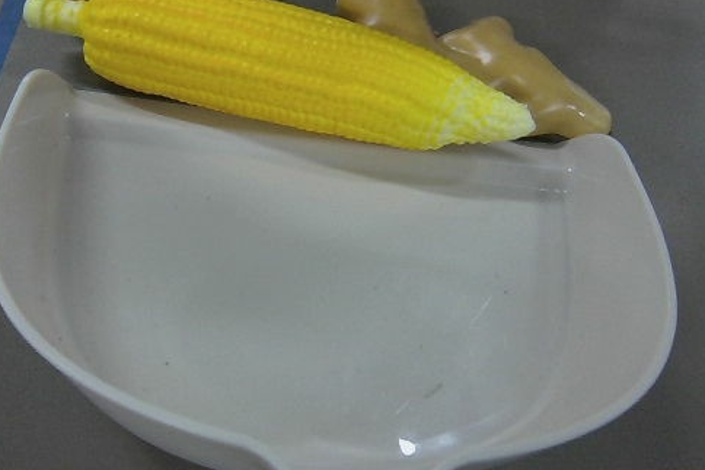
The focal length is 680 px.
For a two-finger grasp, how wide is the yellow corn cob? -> 45 millimeters
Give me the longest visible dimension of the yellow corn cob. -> 206 millimeters
